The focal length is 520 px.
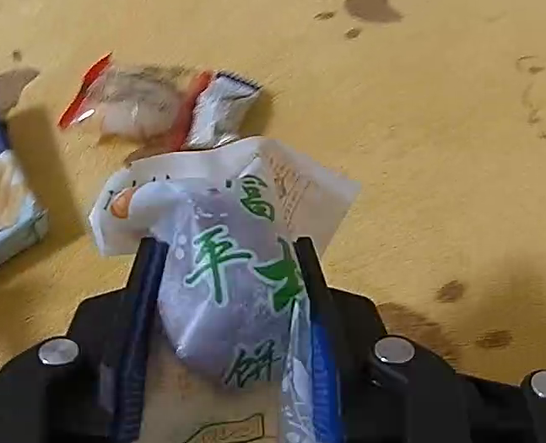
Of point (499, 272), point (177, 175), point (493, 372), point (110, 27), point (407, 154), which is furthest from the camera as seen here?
point (110, 27)

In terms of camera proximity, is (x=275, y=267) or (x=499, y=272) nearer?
(x=275, y=267)

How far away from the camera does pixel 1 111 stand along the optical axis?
0.283 meters

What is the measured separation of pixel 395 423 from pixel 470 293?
0.141 m

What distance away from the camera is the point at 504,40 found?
293 mm

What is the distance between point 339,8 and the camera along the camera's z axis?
32.4 cm

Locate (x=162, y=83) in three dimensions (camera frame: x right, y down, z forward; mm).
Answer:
(-56, -70, 254)

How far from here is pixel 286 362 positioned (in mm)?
103

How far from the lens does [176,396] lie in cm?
9.7

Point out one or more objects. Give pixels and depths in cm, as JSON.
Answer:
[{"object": "tabletop", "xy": [438, 111], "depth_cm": 26.1}, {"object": "white green-lettered pouch", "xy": [227, 289], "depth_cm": 9.5}]

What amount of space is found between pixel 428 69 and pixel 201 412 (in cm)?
24.3

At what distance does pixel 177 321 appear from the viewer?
0.097 m

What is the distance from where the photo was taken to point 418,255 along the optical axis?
21.3 centimetres

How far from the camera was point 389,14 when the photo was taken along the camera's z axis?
0.315 metres

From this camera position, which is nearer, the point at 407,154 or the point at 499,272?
the point at 499,272

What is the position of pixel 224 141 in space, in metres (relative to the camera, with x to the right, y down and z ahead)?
(-0.023, -0.039, 0.247)

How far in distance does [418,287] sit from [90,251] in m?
0.142

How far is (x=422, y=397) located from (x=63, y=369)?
0.180 ft
